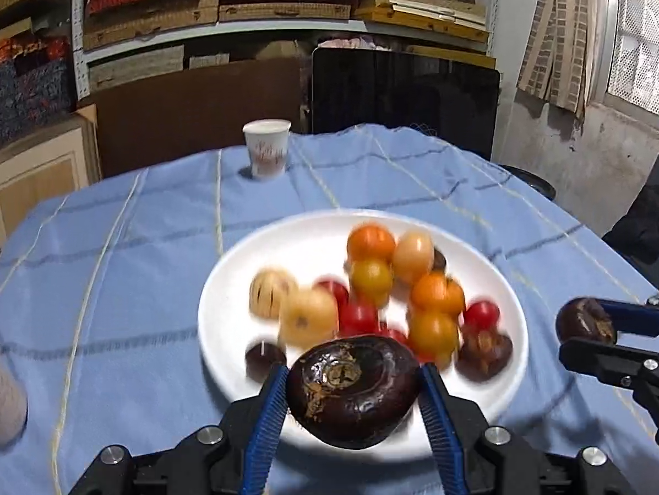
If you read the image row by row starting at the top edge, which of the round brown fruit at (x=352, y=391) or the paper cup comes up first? The paper cup
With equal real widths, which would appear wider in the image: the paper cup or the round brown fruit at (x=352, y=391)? The round brown fruit
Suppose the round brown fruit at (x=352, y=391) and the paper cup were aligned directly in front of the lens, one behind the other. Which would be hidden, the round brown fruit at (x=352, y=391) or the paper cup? The paper cup
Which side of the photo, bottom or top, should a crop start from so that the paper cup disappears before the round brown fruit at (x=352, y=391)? Top
